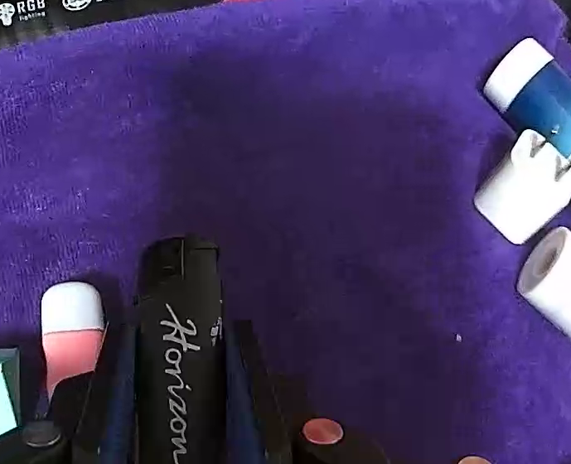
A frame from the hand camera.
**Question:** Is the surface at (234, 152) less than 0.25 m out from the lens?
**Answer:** yes

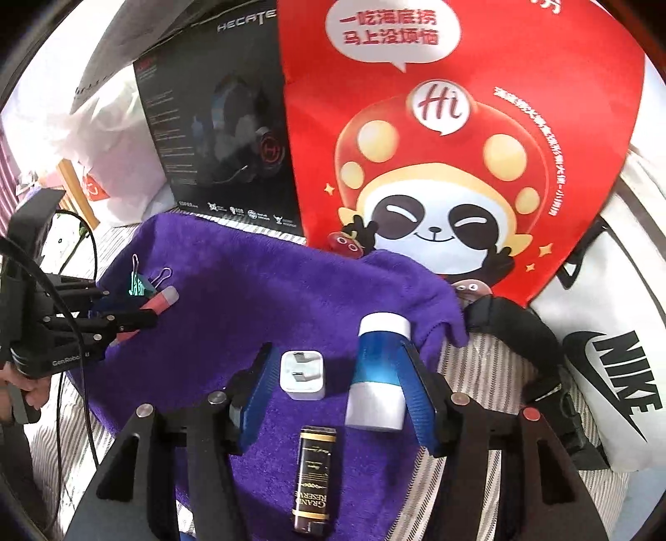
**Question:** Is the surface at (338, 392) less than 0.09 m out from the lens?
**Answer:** no

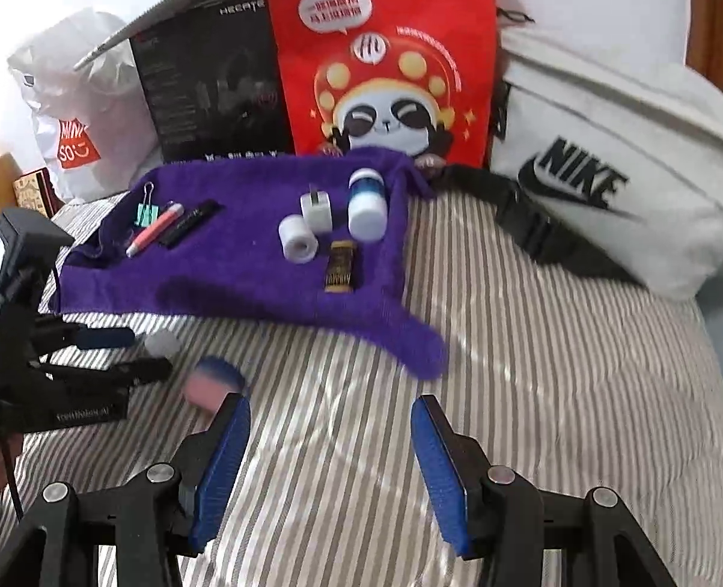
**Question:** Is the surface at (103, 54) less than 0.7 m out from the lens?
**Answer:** yes

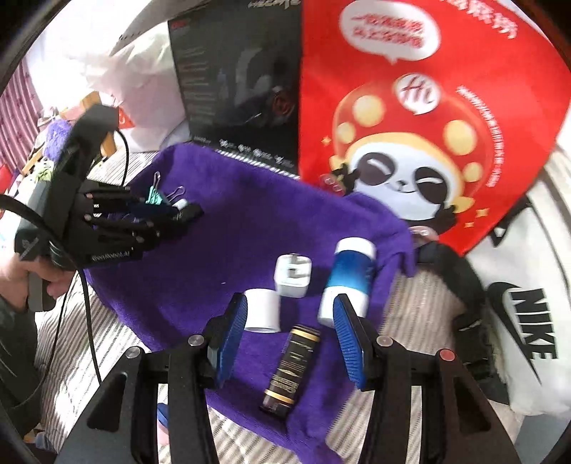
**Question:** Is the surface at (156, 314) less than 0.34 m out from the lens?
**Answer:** yes

